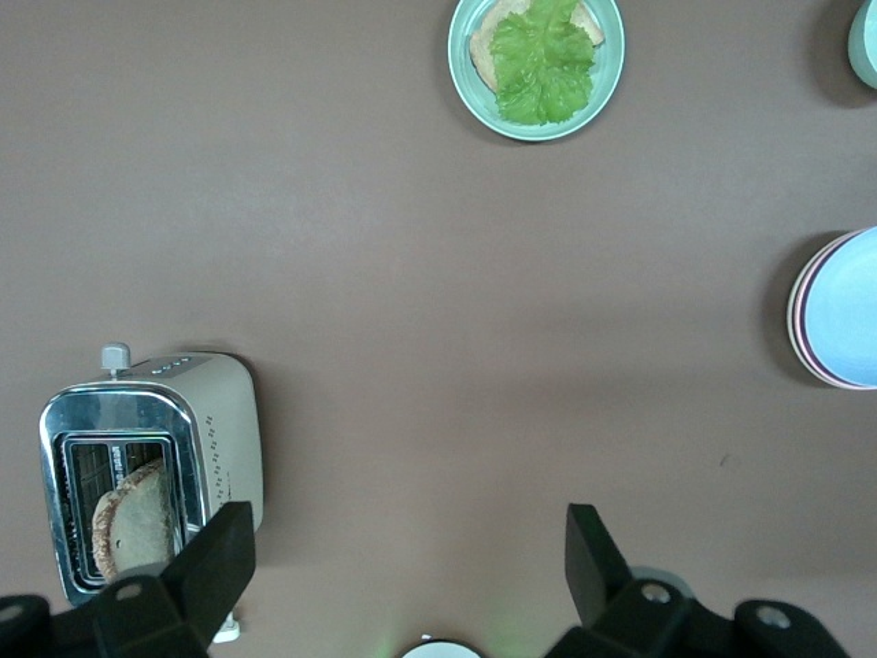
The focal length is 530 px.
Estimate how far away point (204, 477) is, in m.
0.519
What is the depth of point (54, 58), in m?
0.610
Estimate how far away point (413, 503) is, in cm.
70.4
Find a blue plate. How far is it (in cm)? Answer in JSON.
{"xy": [839, 311], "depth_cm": 63.7}
